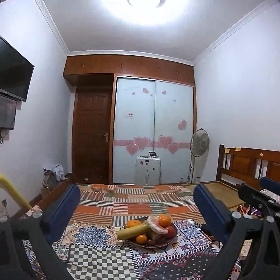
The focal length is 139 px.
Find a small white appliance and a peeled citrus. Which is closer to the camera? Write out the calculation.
Small white appliance: at (148, 170), depth ≈ 201.2 cm
Peeled citrus: at (156, 226), depth ≈ 39.6 cm
Comparison: 39.6 < 201.2
Answer: peeled citrus
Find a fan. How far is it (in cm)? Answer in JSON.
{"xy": [199, 142], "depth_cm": 193.1}
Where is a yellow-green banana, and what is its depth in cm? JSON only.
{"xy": [133, 231], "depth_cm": 38.3}
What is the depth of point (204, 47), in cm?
172.7
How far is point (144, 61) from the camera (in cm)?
227.7
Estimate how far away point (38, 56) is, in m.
1.182
